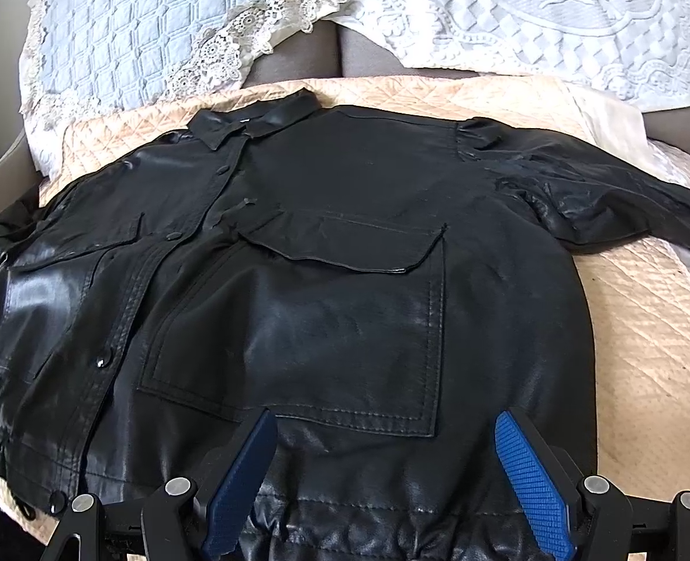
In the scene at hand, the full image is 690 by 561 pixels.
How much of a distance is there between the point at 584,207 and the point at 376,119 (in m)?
0.28

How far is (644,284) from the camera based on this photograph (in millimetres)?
206

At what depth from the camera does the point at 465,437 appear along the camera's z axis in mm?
137

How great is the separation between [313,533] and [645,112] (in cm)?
68.4

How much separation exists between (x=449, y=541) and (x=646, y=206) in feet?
0.98

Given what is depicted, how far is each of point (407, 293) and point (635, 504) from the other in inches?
6.36

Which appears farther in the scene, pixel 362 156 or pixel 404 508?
pixel 362 156

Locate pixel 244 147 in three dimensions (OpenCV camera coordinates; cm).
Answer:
(-12.3, -16.1, 40.6)

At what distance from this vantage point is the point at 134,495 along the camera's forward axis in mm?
135

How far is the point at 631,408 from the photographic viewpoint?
0.14 metres

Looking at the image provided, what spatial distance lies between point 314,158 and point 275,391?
0.27 metres

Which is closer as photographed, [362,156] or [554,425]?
[554,425]

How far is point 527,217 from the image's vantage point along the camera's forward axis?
0.738 ft

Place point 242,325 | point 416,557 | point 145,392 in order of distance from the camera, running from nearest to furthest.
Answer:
point 416,557, point 145,392, point 242,325

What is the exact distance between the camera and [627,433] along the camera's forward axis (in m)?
0.13

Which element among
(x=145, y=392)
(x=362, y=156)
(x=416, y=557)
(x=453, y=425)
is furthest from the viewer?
(x=362, y=156)

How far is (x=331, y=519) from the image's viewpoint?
124 millimetres

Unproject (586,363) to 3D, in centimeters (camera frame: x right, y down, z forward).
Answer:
(11.1, 3.6, 13.7)

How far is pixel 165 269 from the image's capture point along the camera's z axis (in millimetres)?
238

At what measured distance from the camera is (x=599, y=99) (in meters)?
0.35

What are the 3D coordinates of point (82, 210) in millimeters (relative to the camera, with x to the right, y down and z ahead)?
(-349, -101, 380)

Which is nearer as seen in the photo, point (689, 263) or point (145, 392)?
point (145, 392)

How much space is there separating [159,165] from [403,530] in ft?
1.57
